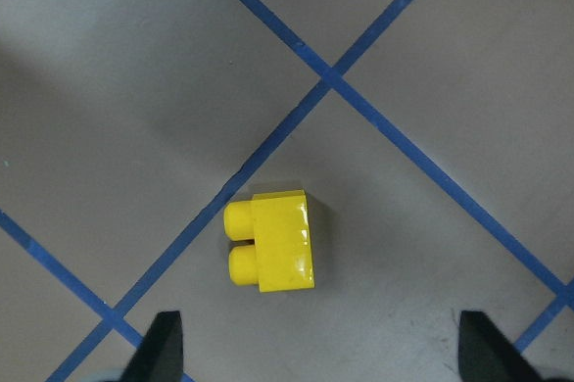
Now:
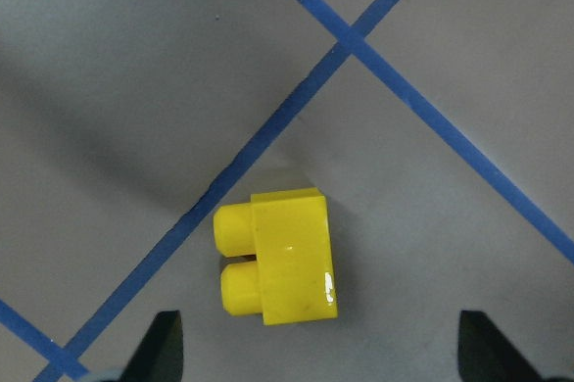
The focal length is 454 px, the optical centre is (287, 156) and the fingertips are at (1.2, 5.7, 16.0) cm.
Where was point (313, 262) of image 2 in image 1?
[297, 246]
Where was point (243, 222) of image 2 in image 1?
[245, 215]
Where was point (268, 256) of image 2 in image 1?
[263, 241]
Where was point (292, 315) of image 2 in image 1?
[280, 285]
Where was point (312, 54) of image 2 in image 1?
[301, 88]
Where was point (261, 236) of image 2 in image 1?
[258, 226]
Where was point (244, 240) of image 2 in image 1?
[246, 228]
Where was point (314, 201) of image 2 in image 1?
[299, 200]
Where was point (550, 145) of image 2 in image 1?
[491, 158]
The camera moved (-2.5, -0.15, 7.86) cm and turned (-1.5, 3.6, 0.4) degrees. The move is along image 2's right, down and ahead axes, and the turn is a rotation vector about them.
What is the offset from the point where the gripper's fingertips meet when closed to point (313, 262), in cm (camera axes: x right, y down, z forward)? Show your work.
In image 1: (297, 246)
Lens distortion: small
With the camera's turn undone = (297, 246) rotated by (1.5, -3.6, -0.4) degrees = (269, 234)
Parallax in x = 269 - 313 = -44 px
Pixels from centre = 269 - 287 = -18 px
Depth = (focal length * move right - pixels from centre * move ahead) / parallax = (454 * (-2.5) - (-18) * 7.86) / (-44) = (-1135 - (-141.48)) / (-44) = -993.52 / (-44) = 22.6 cm
Right of the camera = (x - centre x) * depth / focal length = (313 - 287) * 22.6 / 454 = 1.3 cm
Down from the camera = (y - centre y) * depth / focal length = (262 - 156) * 22.6 / 454 = 5.3 cm
Offset = (right, down, depth) - fingertips = (1.3, 5.3, 22.6) - (1.2, 5.7, 16.0) = (0.1, -0.4, 6.6) cm
Between the fingers? no
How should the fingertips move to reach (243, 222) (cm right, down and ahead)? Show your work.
In image 1: (245, 215)
Lens distortion: small
With the camera's turn undone = (245, 215) rotated by (1.5, -3.6, -0.4) degrees = (217, 204)
Parallax in x = 217 - 243 = -26 px
Pixels from centre = 217 - 287 = -70 px
Depth = (focal length * move right - pixels from centre * move ahead) / parallax = (454 * (-2.5) - (-70) * 7.86) / (-26) = (-1135 - (-550.2)) / (-26) = -584.8 / (-26) = 22.5 cm
Right of the camera = (x - centre x) * depth / focal length = (243 - 287) * 22.5 / 454 = -2.2 cm
Down from the camera = (y - centre y) * depth / focal length = (222 - 156) * 22.5 / 454 = 3.3 cm
Offset = (right, down, depth) - fingertips = (-2.2, 3.3, 22.5) - (1.2, 5.7, 16.0) = (-3.4, -2.4, 6.5) cm
Between the fingers? no
